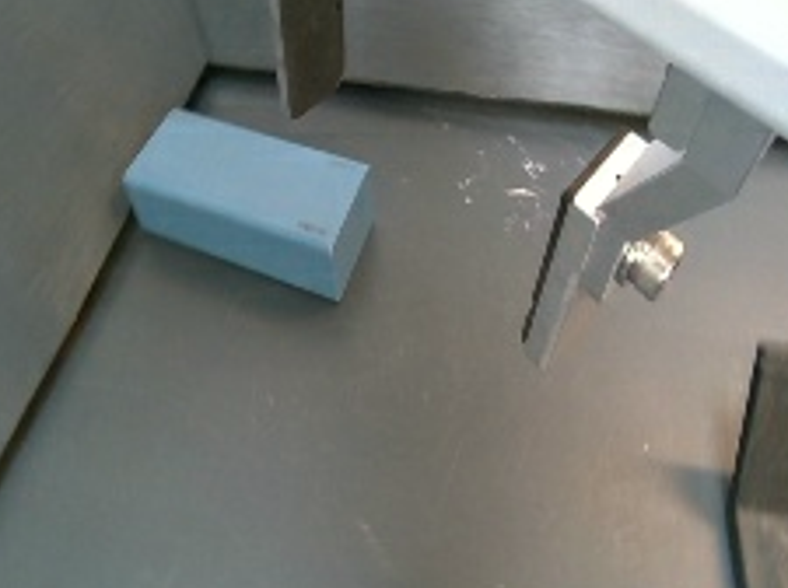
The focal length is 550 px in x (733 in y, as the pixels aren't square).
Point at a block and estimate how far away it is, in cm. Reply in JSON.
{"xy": [288, 211], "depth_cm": 22.1}
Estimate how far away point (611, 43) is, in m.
0.266
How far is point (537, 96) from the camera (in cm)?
27.4
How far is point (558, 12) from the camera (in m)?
0.269
